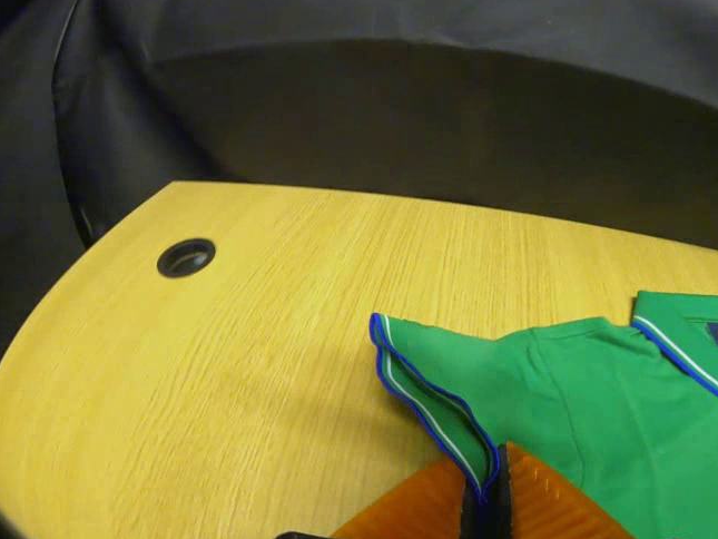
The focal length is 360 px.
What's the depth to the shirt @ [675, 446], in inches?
Seen from the camera, the shirt @ [675, 446] lies at a depth of 4.2 inches.

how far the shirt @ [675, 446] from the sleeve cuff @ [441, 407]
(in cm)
As the crow flies, the shirt @ [675, 446] to the sleeve cuff @ [441, 407] is 13.1 centimeters.

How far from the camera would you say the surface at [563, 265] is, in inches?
Seen from the camera, the surface at [563, 265] lies at a depth of 9.2 inches.

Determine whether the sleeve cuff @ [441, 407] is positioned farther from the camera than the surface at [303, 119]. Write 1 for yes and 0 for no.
0

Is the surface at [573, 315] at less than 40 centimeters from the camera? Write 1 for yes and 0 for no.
1

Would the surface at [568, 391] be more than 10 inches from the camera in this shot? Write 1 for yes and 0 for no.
0

